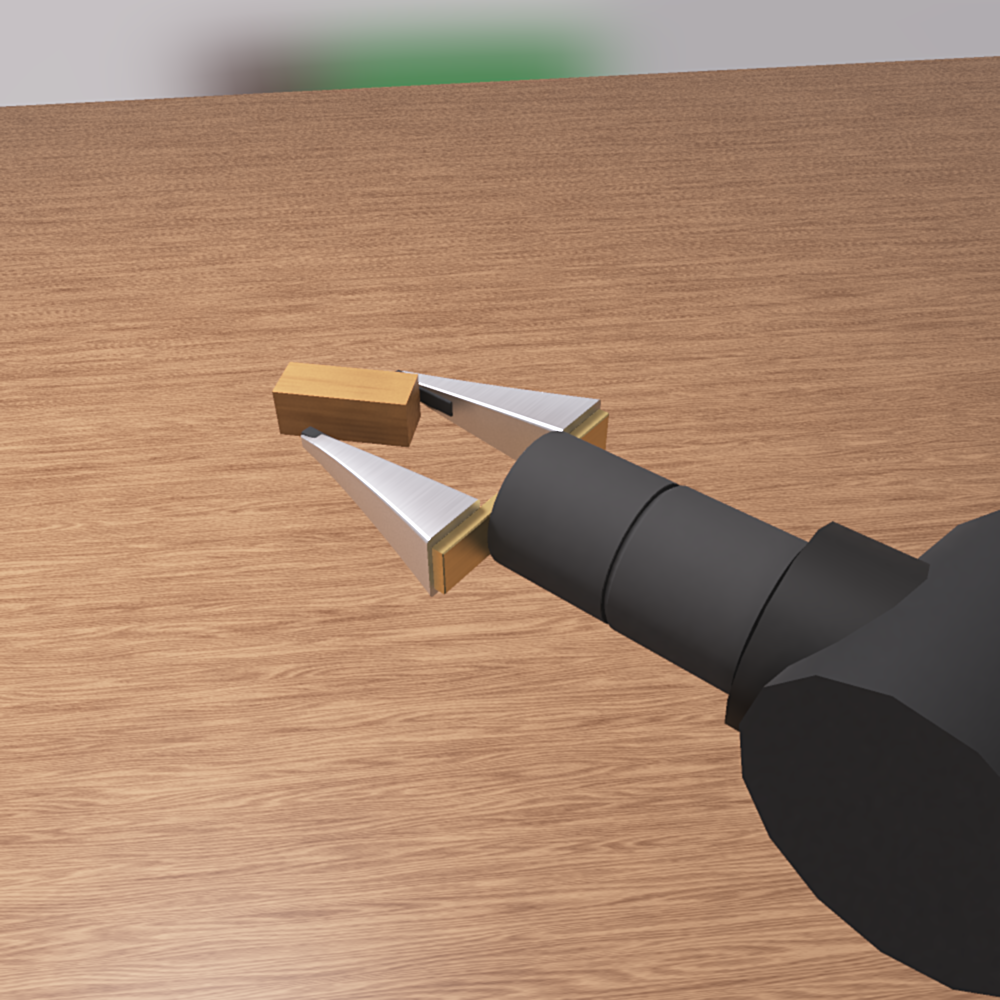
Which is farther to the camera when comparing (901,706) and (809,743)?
(809,743)

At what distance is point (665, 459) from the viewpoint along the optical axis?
1.940 meters

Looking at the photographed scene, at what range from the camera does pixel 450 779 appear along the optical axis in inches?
53.10

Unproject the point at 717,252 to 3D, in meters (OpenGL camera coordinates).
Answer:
(0.628, 0.714, -2.724)

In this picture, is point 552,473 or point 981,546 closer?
point 981,546

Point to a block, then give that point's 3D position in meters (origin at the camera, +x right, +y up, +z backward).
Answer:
[348,403], at (-0.067, 0.043, -0.416)

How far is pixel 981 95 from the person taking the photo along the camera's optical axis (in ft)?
12.612

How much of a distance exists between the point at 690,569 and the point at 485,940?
3.267 feet

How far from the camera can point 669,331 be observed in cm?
236.4

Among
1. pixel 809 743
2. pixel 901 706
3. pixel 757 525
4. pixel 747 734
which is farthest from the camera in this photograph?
pixel 757 525

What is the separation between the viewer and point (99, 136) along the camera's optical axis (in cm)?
373.0

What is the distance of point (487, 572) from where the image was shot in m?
1.687

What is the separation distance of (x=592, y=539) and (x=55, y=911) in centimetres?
117.7

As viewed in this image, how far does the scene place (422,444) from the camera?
200.5 centimetres

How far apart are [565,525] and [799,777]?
115mm

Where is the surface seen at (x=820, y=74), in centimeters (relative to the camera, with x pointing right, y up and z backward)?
(140.9, 187.1, -414.9)

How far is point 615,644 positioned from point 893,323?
4.367 ft

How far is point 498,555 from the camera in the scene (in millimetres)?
368
